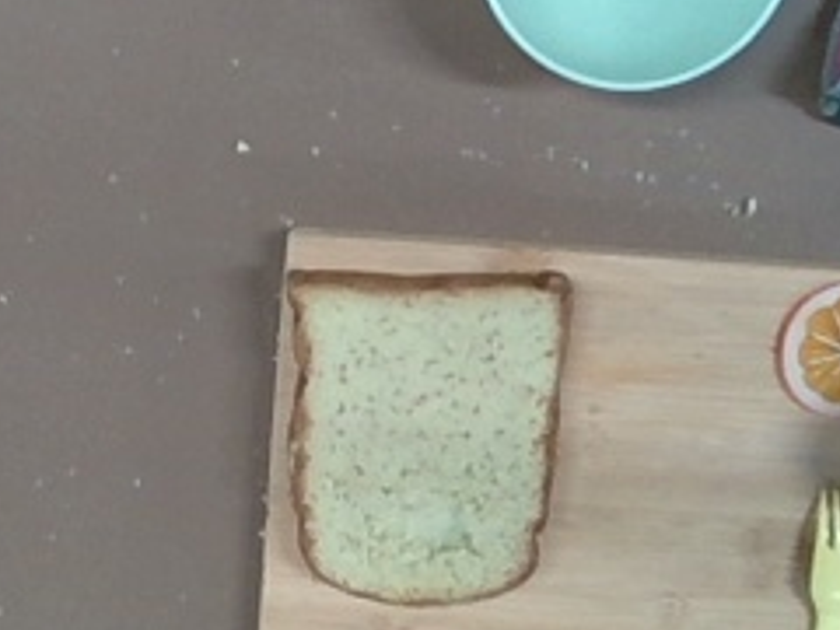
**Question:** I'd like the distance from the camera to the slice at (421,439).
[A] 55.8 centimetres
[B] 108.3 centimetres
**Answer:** A

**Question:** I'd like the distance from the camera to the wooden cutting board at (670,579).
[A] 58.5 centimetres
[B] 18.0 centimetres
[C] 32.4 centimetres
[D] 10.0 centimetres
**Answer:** A

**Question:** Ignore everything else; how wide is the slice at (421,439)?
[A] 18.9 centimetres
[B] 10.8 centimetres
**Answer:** B

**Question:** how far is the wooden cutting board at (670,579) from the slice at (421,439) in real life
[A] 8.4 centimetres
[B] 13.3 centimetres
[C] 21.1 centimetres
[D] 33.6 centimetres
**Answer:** B

